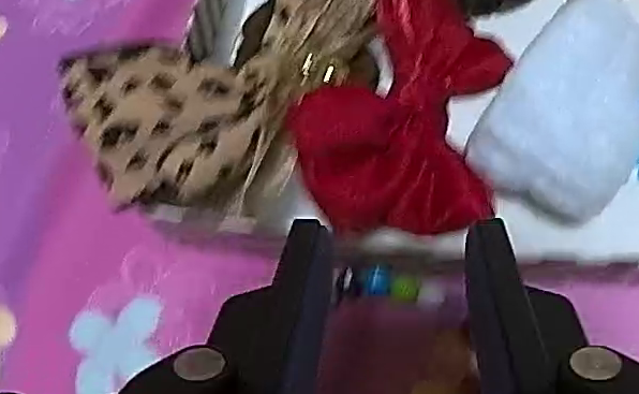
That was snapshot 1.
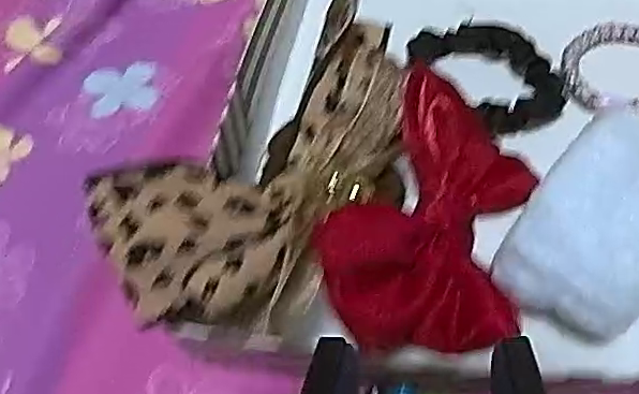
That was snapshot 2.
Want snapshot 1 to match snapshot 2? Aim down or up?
up

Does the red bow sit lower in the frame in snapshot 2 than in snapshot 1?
yes

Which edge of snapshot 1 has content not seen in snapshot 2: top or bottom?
bottom

